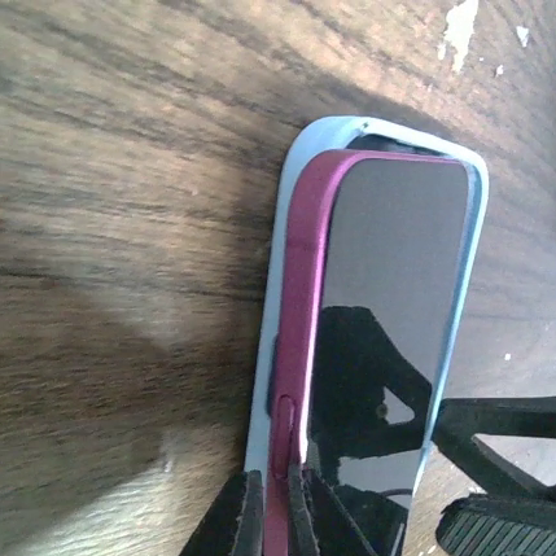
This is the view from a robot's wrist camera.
Query: Is the pink-edged phone within 4 centimetres of the gripper's line of approach?
[A] Yes
[B] No
Result: [B]
Query: How far ahead, along the approach direction, is the pink-edged phone from the gripper fingers?
[A] 0.3 centimetres
[B] 1.4 centimetres
[C] 0.7 centimetres
[D] 2.9 centimetres
Result: [D]
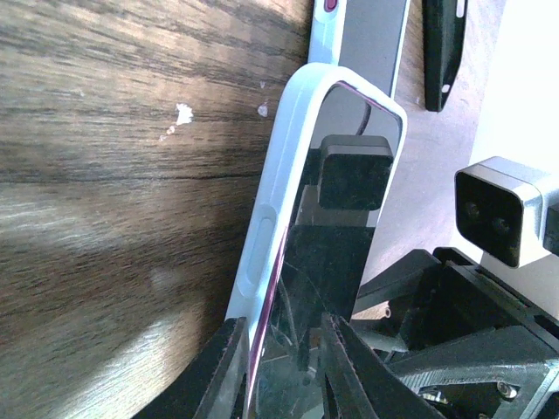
Query: Is the phone at (323,188) within 2 centimetres of the gripper's line of approach?
[A] No
[B] Yes
Result: [A]
Query: How far ahead, along the approach direction, is the phone at (323,188) from the gripper fingers? In cm, please.
Result: 2.2 centimetres
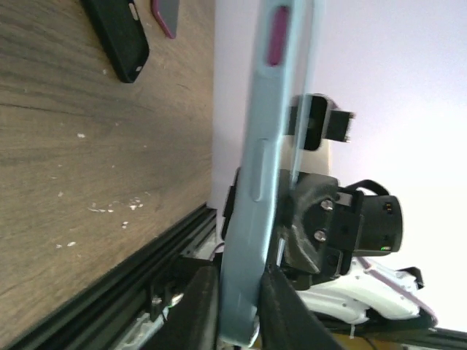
Query: How far ahead, along the approach direction, is the phone at (114,18) from the gripper fingers?
[A] 15.3 centimetres
[B] 27.7 centimetres
[C] 4.7 centimetres
[D] 8.5 centimetres
Result: [B]
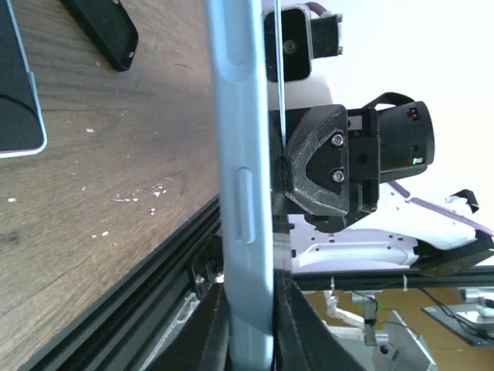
Query: How far ahead, along the approach direction, is the black phone case at (105,21) from the gripper fingers?
[A] 30.7 centimetres
[B] 61.6 centimetres
Result: [A]
